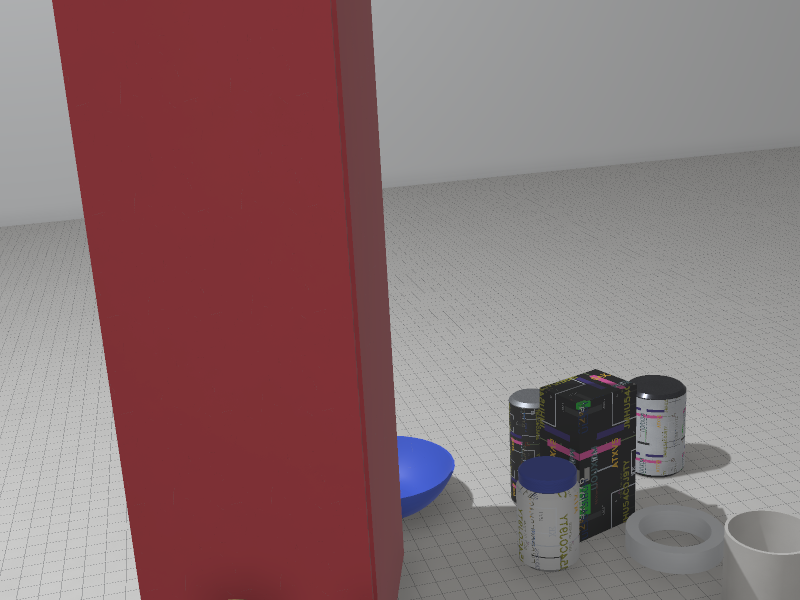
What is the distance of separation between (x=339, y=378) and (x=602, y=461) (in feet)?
1.376

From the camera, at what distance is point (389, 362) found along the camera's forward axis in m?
1.020

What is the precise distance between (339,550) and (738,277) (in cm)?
142.2

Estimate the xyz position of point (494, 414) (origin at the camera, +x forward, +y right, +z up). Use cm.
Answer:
(146.2, 13.6, -16.5)

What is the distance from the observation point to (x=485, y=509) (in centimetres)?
120.0

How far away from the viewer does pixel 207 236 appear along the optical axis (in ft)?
2.567

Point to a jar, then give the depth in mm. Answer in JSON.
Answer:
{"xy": [548, 513], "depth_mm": 1039}

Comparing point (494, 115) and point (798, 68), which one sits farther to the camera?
point (798, 68)

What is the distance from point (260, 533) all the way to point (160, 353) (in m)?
0.176

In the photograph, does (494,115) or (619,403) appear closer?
(619,403)

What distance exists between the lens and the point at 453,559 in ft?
3.606

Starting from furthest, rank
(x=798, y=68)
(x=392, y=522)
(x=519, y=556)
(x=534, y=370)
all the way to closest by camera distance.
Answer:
(x=798, y=68)
(x=534, y=370)
(x=519, y=556)
(x=392, y=522)

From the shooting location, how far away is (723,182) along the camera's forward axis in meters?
2.968

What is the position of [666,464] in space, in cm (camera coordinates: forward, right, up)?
(124.3, 32.6, -20.1)

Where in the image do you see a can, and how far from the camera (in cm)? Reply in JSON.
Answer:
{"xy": [660, 425], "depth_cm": 122.7}

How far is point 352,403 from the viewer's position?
81.4 cm

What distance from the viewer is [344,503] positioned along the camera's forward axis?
0.841 meters

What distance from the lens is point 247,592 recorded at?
87.5 cm

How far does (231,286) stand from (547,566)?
0.484 meters
